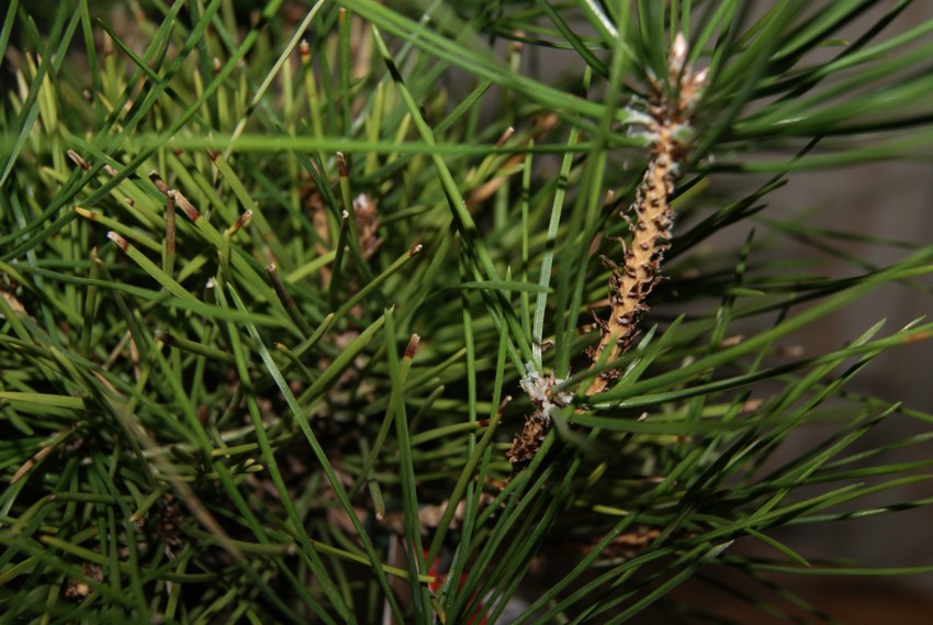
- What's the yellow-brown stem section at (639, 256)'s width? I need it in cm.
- 0.5 cm
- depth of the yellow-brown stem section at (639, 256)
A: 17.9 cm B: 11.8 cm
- A: 17.9 cm
